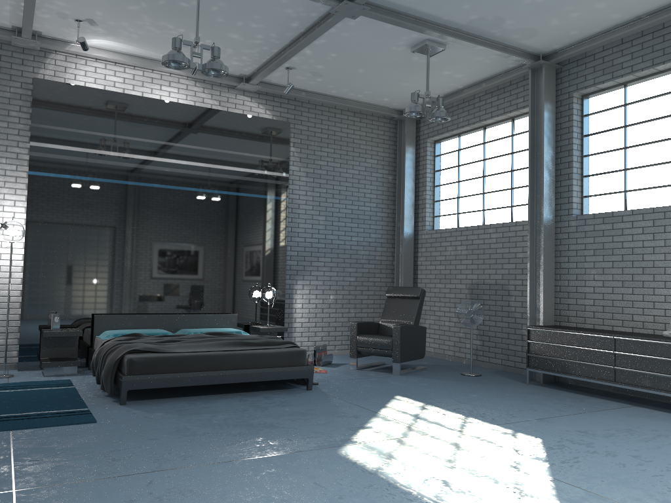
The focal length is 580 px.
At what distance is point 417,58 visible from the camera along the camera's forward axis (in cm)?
739

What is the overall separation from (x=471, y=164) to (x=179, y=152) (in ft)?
14.1

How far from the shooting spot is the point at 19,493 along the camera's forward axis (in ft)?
9.88

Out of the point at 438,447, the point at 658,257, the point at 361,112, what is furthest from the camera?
the point at 361,112

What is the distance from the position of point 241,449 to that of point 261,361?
195cm

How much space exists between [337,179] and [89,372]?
4.55m

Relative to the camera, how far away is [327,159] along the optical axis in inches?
359

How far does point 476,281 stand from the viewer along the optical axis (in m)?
8.35

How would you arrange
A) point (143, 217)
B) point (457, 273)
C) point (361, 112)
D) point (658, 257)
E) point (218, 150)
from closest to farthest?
point (658, 257), point (143, 217), point (218, 150), point (457, 273), point (361, 112)

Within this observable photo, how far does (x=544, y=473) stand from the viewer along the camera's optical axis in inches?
140

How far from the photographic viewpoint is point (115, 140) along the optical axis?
24.3ft

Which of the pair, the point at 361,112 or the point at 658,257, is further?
the point at 361,112

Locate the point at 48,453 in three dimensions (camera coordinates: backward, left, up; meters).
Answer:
(-3.70, 1.83, -1.29)

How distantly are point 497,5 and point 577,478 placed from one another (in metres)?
4.59

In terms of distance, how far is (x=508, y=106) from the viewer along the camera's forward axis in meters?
7.97

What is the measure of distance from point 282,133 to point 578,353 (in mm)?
5004

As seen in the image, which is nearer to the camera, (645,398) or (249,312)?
(645,398)

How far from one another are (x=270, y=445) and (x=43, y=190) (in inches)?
187

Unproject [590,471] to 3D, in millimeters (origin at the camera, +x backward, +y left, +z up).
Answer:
(-3603, -1578, -1367)

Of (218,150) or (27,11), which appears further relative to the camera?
(218,150)

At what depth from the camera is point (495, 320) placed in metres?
7.98

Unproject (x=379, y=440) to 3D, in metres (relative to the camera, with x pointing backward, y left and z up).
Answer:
(-4.20, -0.32, -1.37)

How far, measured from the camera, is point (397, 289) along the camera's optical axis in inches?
320
